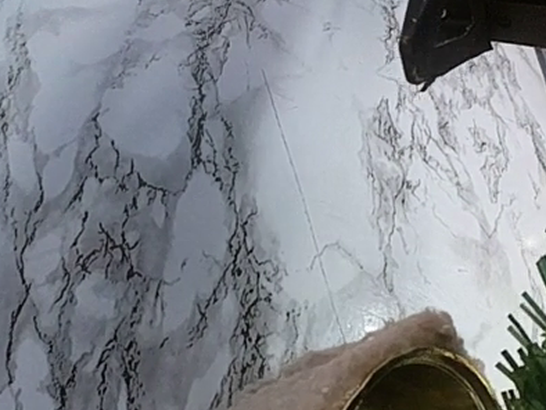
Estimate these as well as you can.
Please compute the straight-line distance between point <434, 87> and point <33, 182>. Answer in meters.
0.280
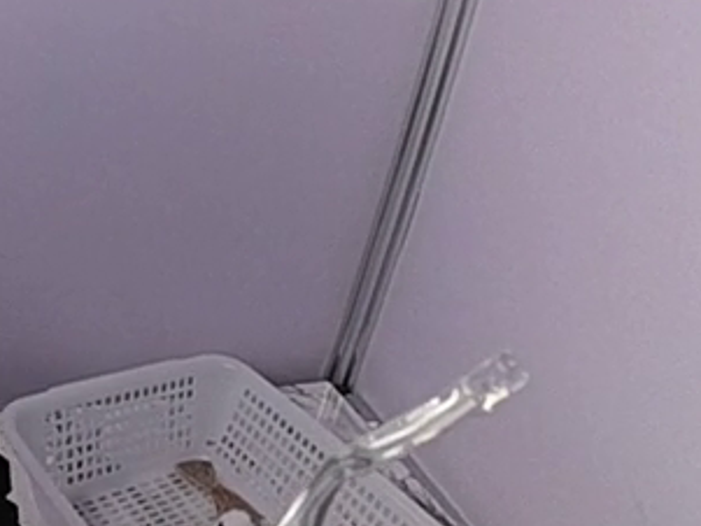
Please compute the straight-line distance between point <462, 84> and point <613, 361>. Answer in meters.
0.346
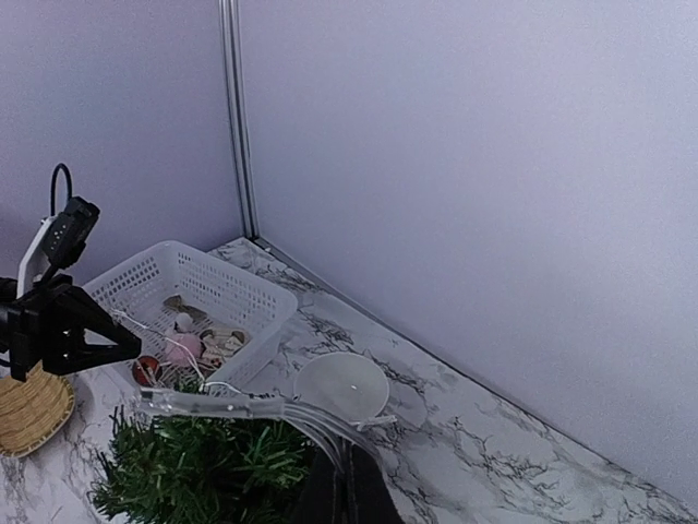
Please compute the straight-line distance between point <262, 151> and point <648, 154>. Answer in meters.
0.691
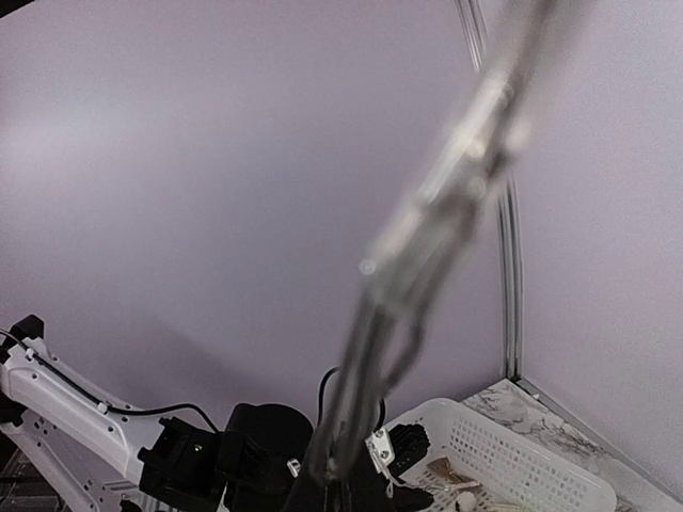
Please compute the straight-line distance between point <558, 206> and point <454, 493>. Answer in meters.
0.480
